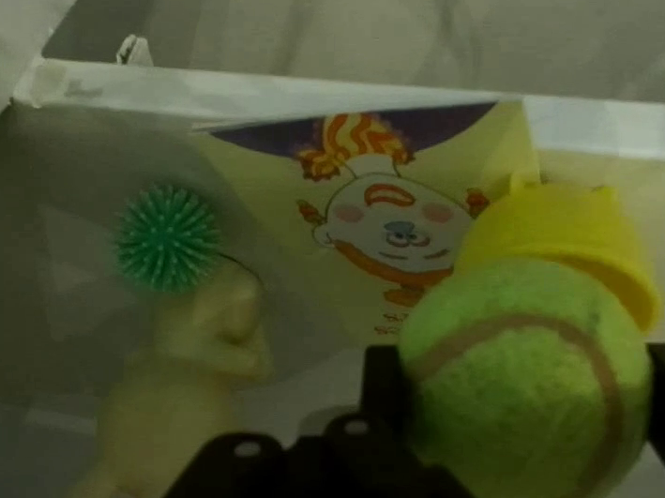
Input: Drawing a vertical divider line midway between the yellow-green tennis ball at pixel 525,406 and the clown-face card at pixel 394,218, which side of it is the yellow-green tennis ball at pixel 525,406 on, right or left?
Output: right
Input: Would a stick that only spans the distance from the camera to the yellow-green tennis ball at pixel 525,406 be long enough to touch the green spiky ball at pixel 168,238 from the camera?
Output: no
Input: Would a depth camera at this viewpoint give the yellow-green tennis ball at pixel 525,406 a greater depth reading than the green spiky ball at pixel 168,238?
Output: no
